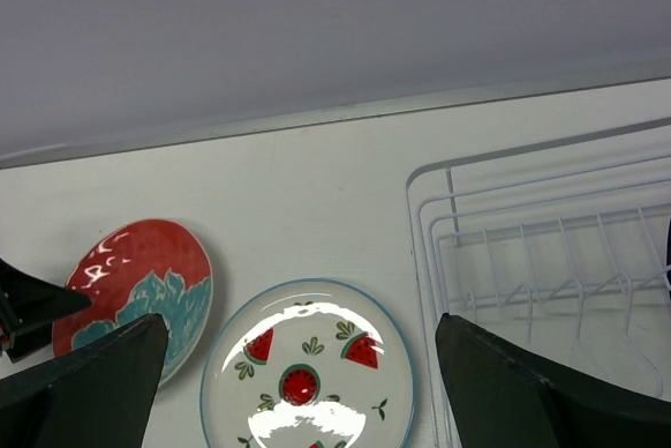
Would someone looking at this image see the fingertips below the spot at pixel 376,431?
No.
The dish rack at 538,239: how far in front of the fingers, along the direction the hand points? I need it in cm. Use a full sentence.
In the pointing direction, the distance still to close between the jaws and the dish rack at 538,239 is 19.7 centimetres.
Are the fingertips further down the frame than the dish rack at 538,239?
Yes.
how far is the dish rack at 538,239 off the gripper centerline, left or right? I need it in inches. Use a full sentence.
The lateral shift required before the jaws line up with the dish rack at 538,239 is 8.4 inches right.
